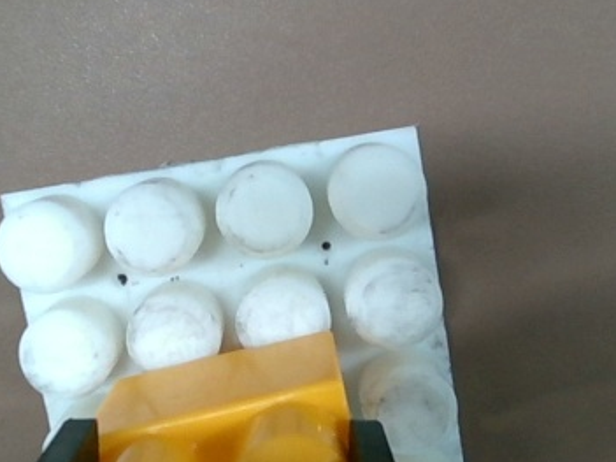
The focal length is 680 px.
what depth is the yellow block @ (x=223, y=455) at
15.0 cm
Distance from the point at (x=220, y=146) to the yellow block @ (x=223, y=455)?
9.5 cm
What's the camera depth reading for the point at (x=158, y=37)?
20.1 cm
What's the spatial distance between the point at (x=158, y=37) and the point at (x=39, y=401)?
12.3 cm
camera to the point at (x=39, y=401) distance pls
21.9 cm
